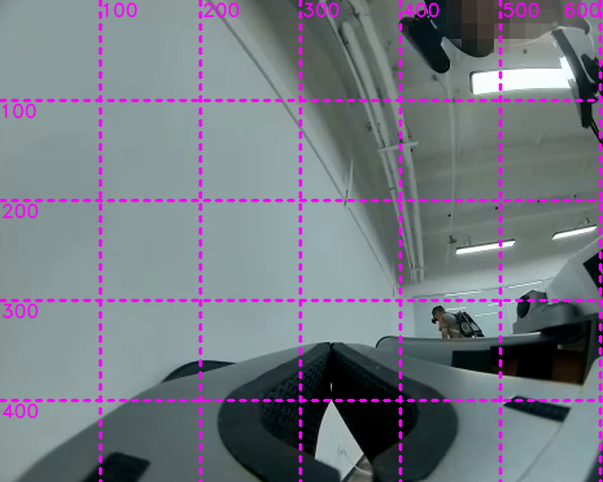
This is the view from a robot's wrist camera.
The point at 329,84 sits 174.7 cm from the camera.
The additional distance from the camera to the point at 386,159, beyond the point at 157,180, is 127.6 cm.
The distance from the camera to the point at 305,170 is 103.6 cm.
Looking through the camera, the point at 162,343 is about 35.2 cm away.
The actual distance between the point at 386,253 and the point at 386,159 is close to 170.5 cm.
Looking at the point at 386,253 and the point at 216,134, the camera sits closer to the point at 216,134.
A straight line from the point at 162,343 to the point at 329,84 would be 238.7 cm long.
